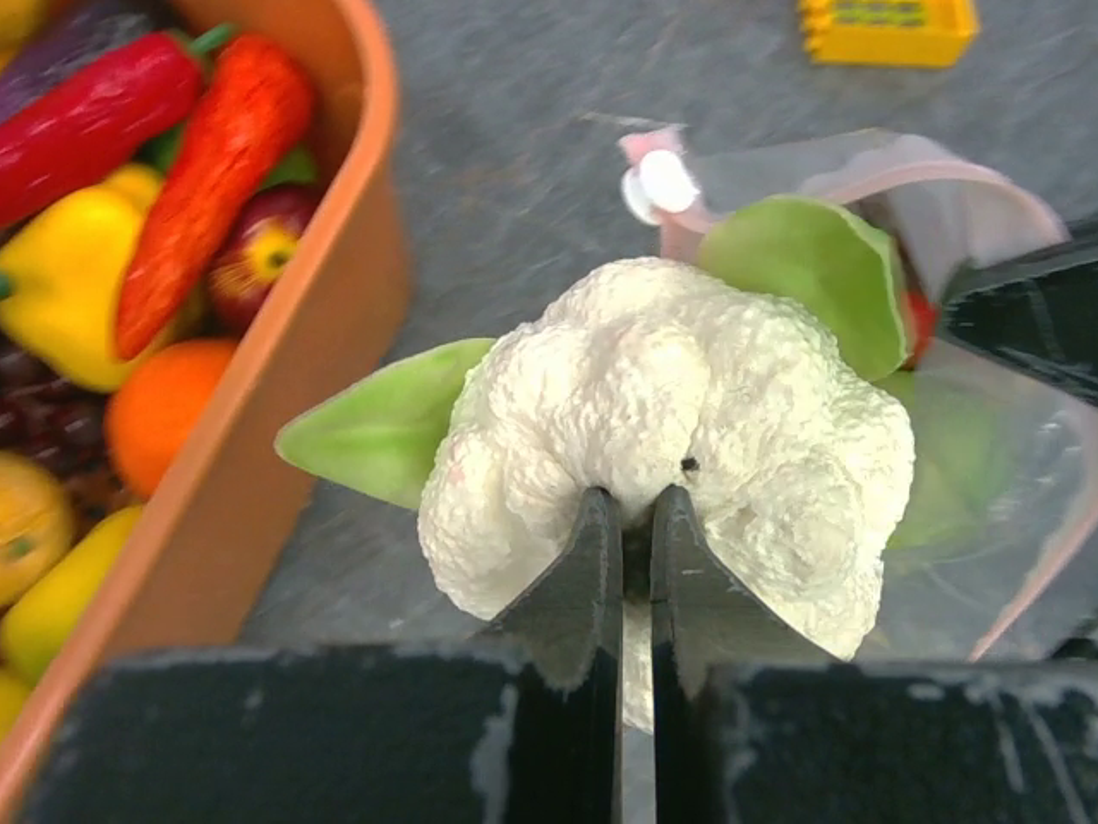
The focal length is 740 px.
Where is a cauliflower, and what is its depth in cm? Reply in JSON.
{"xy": [678, 381], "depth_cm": 14.4}
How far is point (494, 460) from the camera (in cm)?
15.5
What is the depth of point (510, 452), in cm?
15.3
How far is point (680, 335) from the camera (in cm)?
14.8
